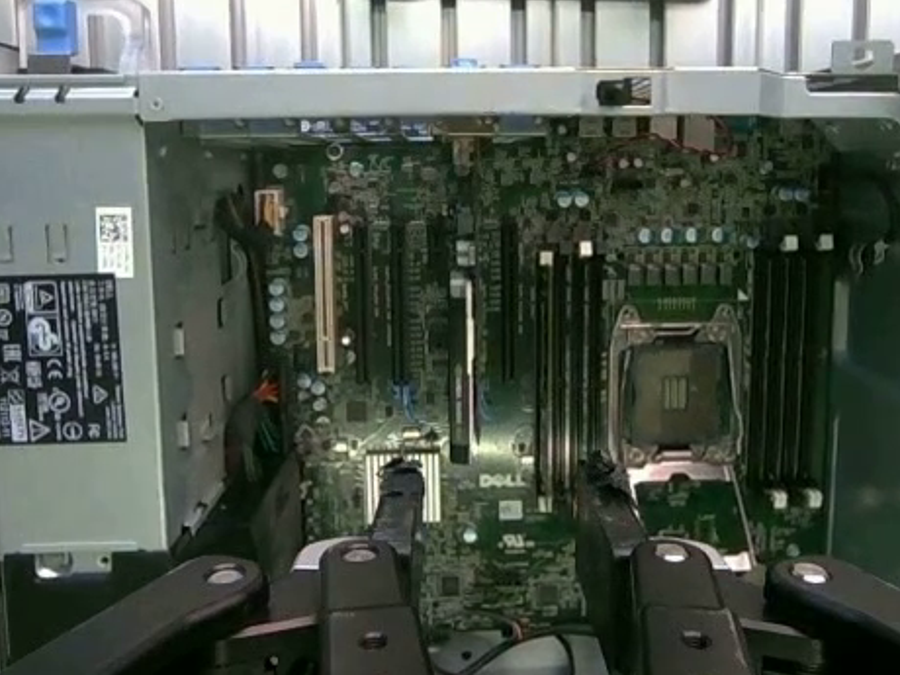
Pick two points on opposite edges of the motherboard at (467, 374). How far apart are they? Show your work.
Physical size ≈ 31.5 cm
Edge pixels: (268, 378), (824, 367)
Apparent size = √((824 - 268)² + (378 - 367)²) = 556 px
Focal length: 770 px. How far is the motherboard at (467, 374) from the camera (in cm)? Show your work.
Depth = focal length · physical size / apparent size = 770 · 31.5 / 556 = 43.6 cm
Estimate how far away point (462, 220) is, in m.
0.413
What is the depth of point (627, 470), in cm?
43.6
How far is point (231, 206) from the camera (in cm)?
36.4
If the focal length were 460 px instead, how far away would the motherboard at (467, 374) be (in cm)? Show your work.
Depth = focal length · physical size / apparent size = 460 · 31.5 / 556 = 26.1 cm
